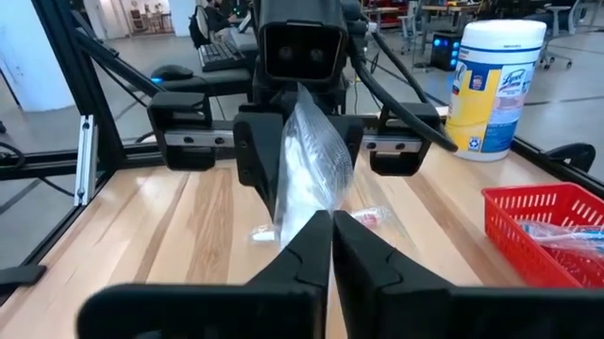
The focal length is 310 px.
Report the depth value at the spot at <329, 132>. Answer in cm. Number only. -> 15.0
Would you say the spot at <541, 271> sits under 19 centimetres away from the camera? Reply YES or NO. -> NO
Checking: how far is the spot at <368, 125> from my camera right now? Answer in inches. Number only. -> 8.2
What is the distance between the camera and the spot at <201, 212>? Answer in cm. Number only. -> 43.4
